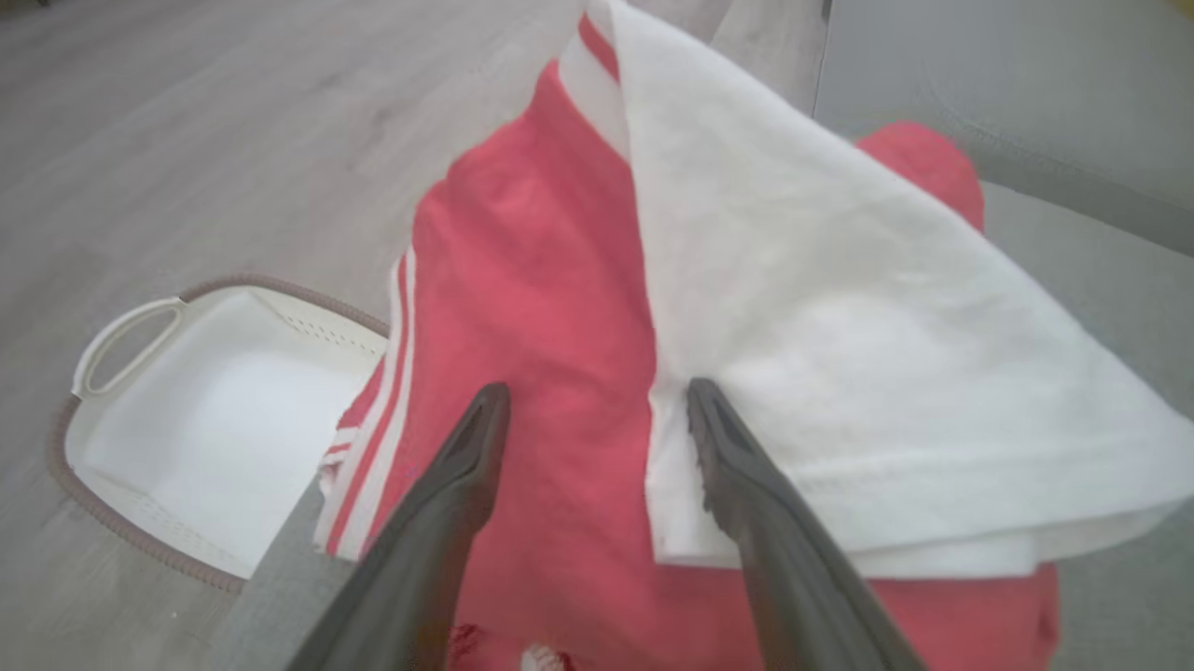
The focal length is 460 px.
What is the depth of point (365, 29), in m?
0.966
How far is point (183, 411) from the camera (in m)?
0.400
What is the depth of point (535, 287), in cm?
11.9
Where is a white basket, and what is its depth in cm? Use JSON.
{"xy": [205, 429], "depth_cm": 39.7}
